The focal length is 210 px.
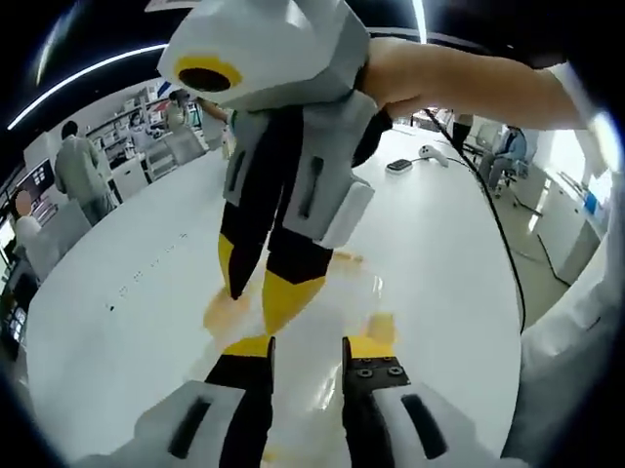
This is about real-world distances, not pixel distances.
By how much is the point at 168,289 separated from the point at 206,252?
0.302 ft

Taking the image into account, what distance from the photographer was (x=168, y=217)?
0.42m

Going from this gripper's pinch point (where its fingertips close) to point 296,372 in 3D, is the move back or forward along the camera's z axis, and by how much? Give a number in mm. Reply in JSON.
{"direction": "forward", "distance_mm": 47}

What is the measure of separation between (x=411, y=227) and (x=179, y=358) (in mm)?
400

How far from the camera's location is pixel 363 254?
0.957 ft

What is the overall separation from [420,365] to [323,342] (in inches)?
4.21

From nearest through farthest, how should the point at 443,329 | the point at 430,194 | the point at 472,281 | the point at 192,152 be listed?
the point at 443,329, the point at 472,281, the point at 430,194, the point at 192,152

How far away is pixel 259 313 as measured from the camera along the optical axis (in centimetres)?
22.6

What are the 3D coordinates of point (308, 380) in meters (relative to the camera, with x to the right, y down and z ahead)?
(-0.002, 0.133, 0.164)

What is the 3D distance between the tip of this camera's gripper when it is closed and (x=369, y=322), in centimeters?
11.6

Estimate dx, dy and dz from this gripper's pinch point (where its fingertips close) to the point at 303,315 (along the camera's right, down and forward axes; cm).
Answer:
(-0.5, 3.4, 9.9)

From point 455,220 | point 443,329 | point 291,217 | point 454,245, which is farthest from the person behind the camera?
point 455,220

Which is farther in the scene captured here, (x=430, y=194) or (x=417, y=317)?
(x=430, y=194)

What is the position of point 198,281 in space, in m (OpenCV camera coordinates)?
(-0.162, 0.059, 0.267)

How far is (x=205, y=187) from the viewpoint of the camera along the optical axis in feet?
1.77

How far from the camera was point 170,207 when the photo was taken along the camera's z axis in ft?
1.54

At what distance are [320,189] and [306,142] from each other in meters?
0.02

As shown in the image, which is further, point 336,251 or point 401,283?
point 336,251

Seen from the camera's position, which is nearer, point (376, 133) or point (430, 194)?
point (376, 133)

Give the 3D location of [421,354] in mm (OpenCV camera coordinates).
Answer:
(117, 119, 170)

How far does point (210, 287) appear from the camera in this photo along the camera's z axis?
0.26 meters

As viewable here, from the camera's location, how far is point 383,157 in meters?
0.64

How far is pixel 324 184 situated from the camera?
0.256ft

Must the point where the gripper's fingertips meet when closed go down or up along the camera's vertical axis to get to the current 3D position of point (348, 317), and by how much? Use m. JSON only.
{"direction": "down", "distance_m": 0.035}

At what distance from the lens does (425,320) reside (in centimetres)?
20.0

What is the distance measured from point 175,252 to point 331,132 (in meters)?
0.36

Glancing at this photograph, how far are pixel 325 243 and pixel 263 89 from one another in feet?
0.23
